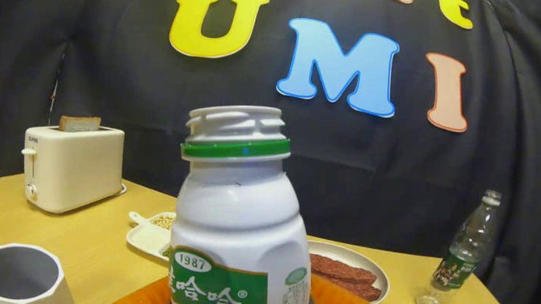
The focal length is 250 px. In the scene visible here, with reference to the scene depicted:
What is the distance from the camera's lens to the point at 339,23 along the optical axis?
0.696 metres

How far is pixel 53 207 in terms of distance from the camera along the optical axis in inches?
12.89

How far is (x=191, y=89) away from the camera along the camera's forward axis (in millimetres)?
742

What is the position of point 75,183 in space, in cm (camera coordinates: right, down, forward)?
(-36.5, 6.1, 37.5)

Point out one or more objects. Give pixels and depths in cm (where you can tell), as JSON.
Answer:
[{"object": "small white dish", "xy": [149, 233], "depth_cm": 36.8}, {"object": "toaster", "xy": [73, 166], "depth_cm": 36.7}, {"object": "white cup", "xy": [20, 284]}, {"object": "white bottle", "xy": [239, 256], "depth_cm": 7.2}, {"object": "clear plastic bottle", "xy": [459, 253]}, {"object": "wooden table", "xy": [92, 249], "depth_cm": 28.7}]

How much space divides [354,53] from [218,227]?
77.2 cm

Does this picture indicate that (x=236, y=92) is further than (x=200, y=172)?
Yes

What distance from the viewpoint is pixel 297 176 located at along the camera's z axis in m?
0.713

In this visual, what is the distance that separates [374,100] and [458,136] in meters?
0.327

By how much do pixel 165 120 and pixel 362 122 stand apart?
0.593 m

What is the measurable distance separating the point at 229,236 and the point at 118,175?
548mm

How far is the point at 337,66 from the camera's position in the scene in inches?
27.49

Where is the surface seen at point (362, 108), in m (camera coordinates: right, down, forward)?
(0.266, -0.147, 0.694)

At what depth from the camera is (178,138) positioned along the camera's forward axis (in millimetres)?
747

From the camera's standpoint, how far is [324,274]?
0.345 meters

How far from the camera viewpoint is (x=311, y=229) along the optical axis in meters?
0.710

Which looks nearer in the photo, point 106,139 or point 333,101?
point 106,139

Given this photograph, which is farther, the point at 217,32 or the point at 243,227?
the point at 217,32
